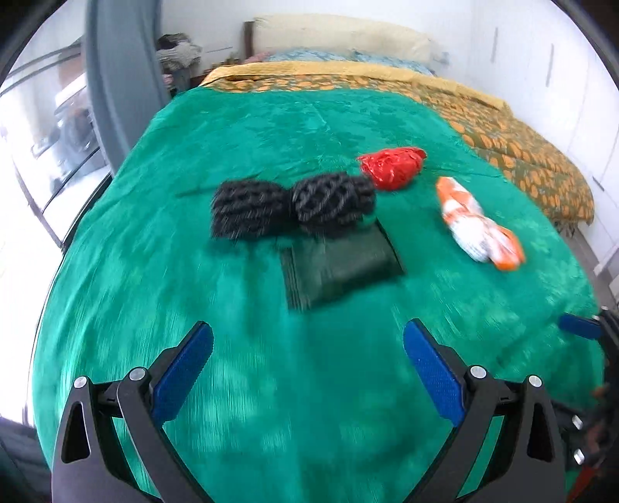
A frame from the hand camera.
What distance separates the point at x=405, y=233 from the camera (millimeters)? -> About 193 millimeters.
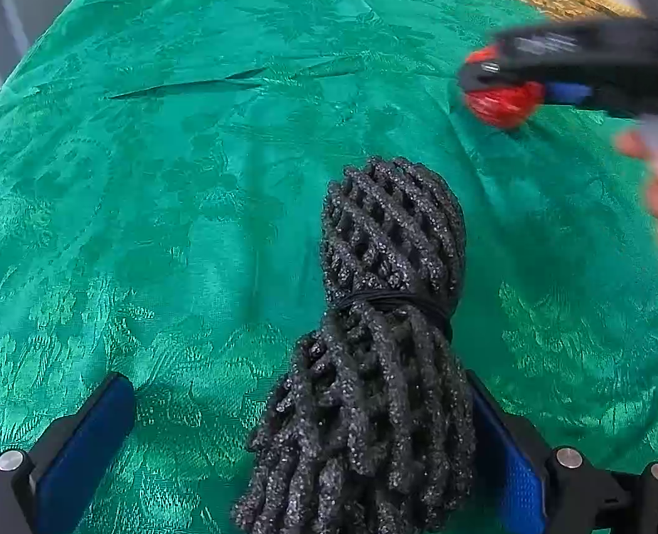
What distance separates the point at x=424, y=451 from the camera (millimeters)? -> About 72 millimeters.
